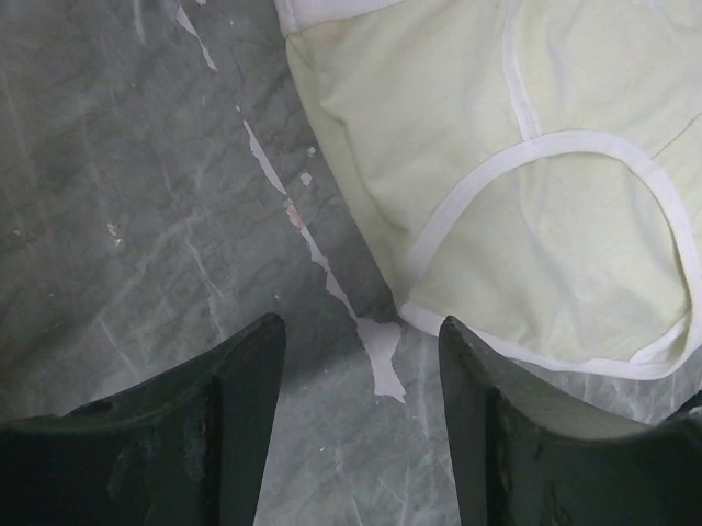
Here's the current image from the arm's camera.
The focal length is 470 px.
1. Compare the depth of point (70,80) and point (668,25). Which is farther? Tell me briefly.
As for point (70,80) and point (668,25), the farther away is point (668,25).
2. Compare the depth of point (383,401) and point (514,393). Which is farther? Tell me briefly.
As for point (383,401) and point (514,393), the farther away is point (383,401).
3. Compare the depth of point (431,368) and point (9,377). Which is farther? Tell me briefly.
As for point (431,368) and point (9,377), the farther away is point (431,368).
